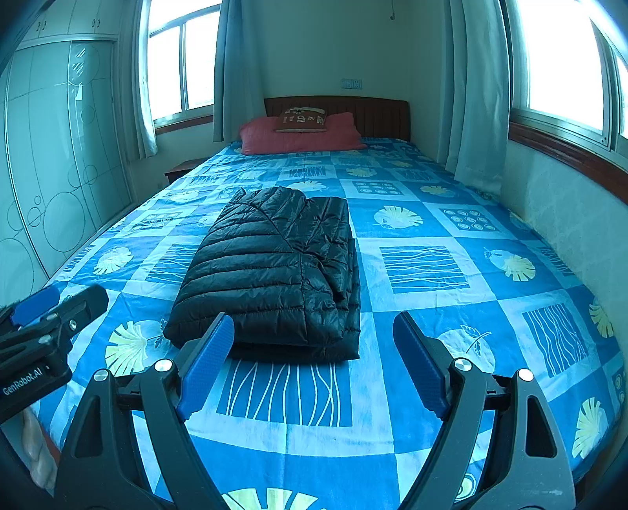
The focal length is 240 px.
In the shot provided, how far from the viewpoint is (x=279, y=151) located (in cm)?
142.0

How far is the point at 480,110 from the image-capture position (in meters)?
0.574

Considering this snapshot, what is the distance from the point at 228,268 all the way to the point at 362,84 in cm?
194.8

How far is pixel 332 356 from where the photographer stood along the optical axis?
0.942 feet

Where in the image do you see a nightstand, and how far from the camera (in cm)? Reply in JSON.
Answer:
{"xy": [180, 171], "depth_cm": 166.9}

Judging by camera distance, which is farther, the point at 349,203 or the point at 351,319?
the point at 349,203

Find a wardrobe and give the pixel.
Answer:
(50, 177)

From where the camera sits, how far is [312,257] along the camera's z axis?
320mm

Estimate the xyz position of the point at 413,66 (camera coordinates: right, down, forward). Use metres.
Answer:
(0.768, -1.460, 1.344)

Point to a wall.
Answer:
[550,204]

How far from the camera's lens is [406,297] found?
388mm

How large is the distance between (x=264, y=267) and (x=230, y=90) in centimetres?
187.2

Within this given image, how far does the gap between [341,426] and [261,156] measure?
1405mm

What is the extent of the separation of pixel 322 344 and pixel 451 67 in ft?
3.866

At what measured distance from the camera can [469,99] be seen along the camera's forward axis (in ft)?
1.947

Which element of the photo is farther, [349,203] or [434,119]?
[434,119]

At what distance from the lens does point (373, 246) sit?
1.711ft

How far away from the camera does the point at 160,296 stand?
1.248ft

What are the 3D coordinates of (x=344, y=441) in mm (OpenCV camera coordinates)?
(32, 202, 202)

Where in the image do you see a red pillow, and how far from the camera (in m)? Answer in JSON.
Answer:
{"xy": [298, 135], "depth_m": 1.444}

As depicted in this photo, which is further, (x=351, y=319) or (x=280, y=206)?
(x=280, y=206)
